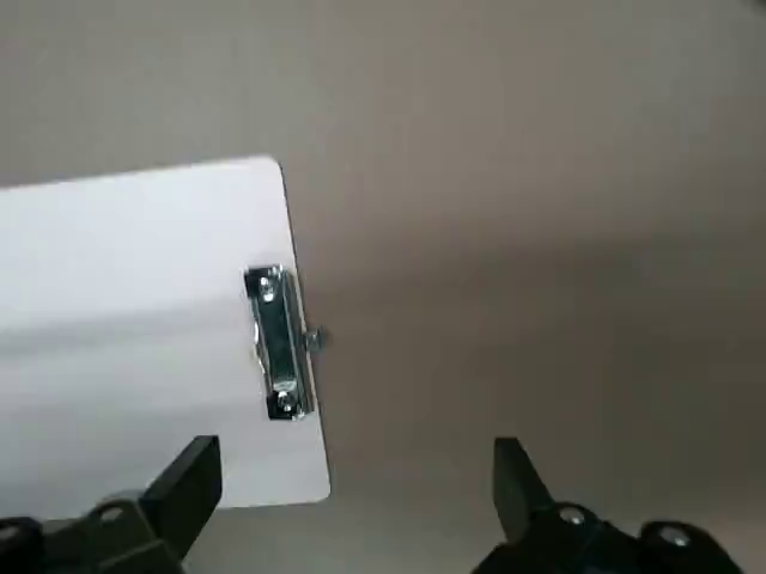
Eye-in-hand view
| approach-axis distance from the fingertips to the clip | 121 millimeters |
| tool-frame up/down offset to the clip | up by 6 millimeters |
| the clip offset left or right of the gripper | left by 57 millimeters |
